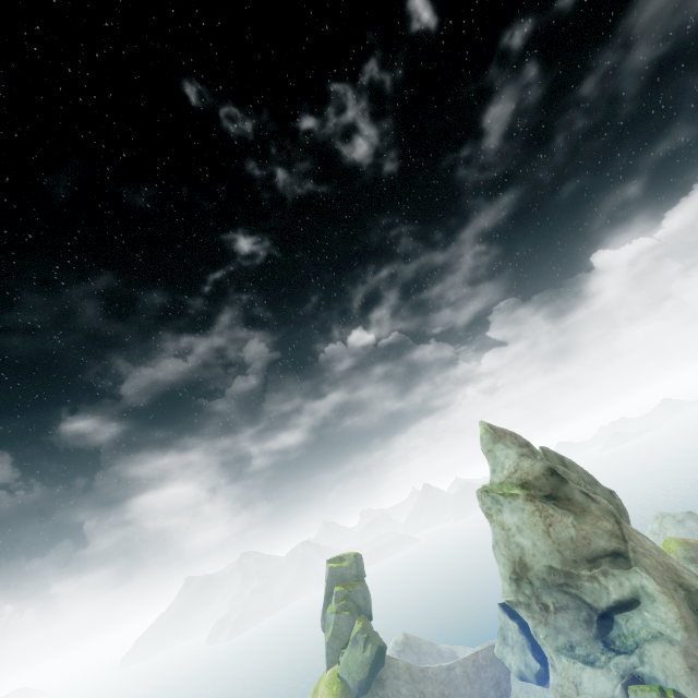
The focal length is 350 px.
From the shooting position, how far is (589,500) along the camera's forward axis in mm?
34594

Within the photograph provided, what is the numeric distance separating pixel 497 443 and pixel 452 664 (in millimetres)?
38957

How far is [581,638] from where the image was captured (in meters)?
30.4

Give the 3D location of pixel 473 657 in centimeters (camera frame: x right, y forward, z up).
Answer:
(1866, 5216, -4604)

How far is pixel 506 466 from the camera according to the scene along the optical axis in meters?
39.1

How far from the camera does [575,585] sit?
31.7 meters

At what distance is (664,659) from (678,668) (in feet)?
2.51

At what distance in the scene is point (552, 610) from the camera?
3241 cm

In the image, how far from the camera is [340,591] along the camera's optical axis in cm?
5934

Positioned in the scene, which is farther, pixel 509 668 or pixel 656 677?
pixel 509 668

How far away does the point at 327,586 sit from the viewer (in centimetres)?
6128

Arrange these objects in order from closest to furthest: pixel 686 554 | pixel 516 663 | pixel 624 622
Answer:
pixel 624 622 → pixel 516 663 → pixel 686 554

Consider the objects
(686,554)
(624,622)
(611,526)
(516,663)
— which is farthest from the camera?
(686,554)

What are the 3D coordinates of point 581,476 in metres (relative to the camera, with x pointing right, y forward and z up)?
(30.27, 45.38, -16.52)

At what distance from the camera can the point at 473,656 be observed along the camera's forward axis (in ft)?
172

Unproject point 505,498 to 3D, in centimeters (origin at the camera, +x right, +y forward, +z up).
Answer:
(1673, 3731, -1603)

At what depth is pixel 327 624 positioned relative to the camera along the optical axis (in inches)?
2271

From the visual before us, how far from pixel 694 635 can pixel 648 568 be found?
460cm

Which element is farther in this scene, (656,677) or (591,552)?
(591,552)

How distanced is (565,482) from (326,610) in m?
47.4

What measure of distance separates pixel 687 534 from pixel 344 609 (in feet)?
199

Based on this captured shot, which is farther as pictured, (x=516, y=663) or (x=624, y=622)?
(x=516, y=663)

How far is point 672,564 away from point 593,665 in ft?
36.1
